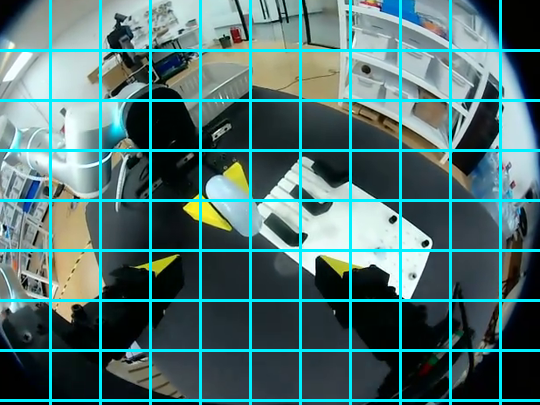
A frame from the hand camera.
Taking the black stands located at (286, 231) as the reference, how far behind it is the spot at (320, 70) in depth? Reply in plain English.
by 1608mm
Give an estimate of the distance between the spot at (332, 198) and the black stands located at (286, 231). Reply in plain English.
98mm
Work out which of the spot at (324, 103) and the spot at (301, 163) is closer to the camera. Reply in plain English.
That's the spot at (301, 163).
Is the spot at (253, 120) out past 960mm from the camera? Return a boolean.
False
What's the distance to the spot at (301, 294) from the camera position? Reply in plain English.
It's about 237mm away.
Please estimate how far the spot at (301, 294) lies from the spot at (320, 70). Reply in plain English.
The distance is about 2500mm.
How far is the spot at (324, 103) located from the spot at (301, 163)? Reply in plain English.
Approximately 1574mm.
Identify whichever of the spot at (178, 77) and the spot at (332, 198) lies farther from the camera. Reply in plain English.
The spot at (178, 77) is deeper.
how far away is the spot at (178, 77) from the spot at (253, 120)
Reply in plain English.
Estimated: 3170mm.
